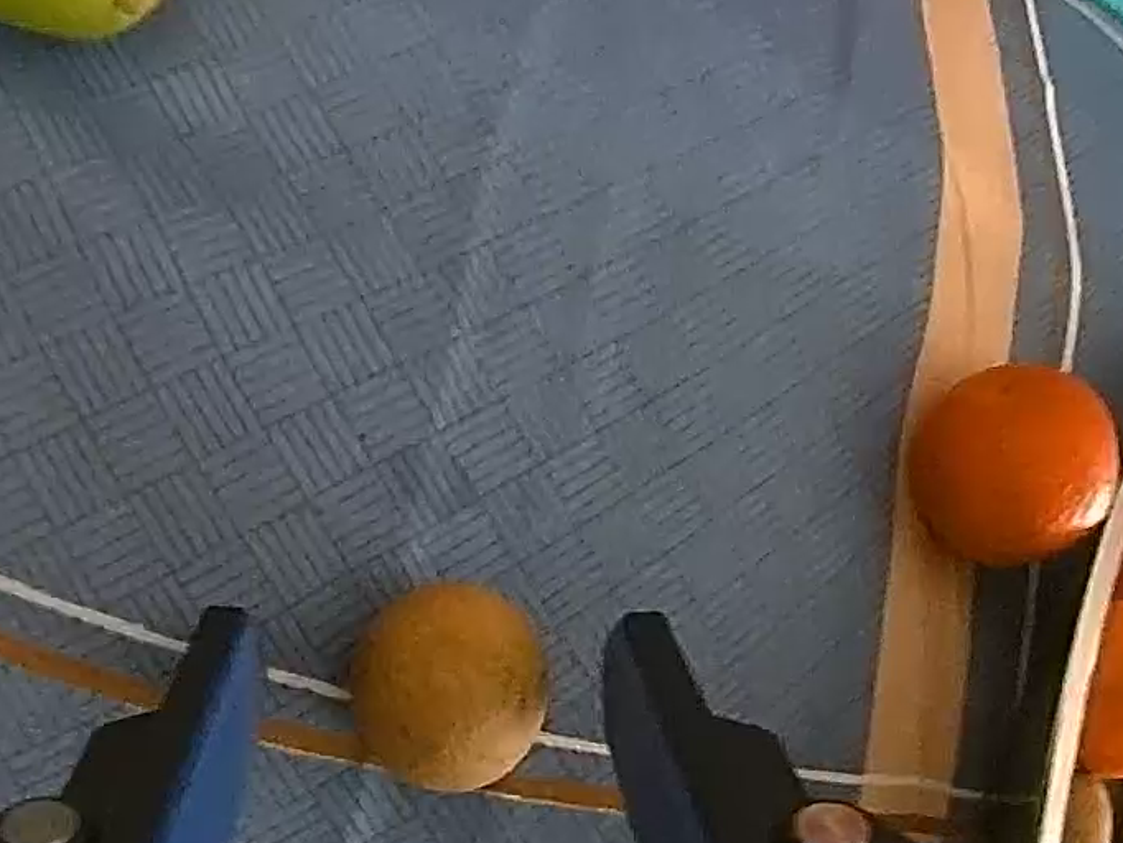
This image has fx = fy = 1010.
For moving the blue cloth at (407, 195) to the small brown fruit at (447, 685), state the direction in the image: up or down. down
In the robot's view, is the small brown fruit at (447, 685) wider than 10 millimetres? Yes.
